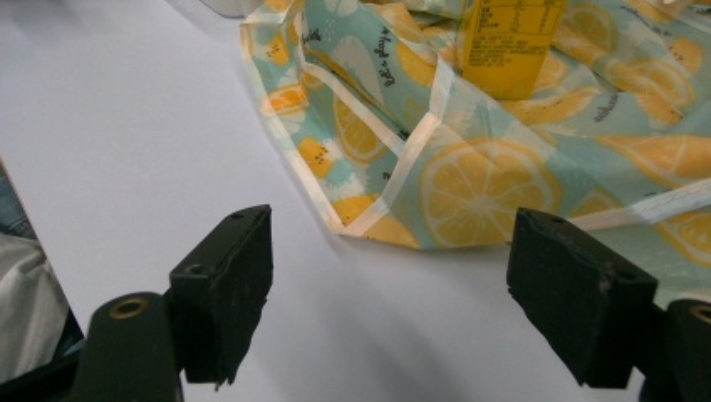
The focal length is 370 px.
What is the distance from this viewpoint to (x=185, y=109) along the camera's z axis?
0.732 feet

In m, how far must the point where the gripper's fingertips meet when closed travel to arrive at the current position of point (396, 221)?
0.044

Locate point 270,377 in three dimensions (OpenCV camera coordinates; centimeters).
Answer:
(-3.1, 6.5, 13.4)

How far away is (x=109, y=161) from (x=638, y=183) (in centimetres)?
24.5

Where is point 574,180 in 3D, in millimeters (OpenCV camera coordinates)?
(72, -7, 119)

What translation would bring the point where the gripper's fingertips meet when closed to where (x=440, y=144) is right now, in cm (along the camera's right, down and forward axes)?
(2.3, -2.8, 2.5)

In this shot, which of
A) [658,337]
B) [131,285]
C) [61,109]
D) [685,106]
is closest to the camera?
[658,337]

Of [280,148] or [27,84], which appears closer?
[280,148]

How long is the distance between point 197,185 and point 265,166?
3.6 centimetres

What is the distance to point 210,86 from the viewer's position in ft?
0.771

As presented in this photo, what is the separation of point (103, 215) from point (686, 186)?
0.242 m

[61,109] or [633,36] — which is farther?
[61,109]

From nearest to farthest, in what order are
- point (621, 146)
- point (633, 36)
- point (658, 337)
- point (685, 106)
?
point (658, 337), point (621, 146), point (685, 106), point (633, 36)

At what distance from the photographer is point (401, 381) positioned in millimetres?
130

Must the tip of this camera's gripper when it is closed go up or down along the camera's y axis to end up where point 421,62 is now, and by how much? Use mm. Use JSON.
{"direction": "up", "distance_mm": 63}

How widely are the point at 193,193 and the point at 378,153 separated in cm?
9.6

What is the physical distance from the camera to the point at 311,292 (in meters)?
0.151

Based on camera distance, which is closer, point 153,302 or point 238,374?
point 153,302

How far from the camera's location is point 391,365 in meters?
0.133

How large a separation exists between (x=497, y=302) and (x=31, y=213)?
229 millimetres

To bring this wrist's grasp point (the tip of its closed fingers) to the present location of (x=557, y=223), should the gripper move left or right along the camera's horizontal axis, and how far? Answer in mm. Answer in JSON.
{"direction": "right", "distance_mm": 39}

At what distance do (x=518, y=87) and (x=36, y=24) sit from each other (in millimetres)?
372

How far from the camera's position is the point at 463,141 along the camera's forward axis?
133mm

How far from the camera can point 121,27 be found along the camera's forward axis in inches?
11.24

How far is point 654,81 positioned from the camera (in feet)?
0.639

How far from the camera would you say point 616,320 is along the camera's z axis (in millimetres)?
65

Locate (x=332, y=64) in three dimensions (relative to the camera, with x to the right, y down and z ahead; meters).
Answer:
(-0.012, -0.071, 0.188)
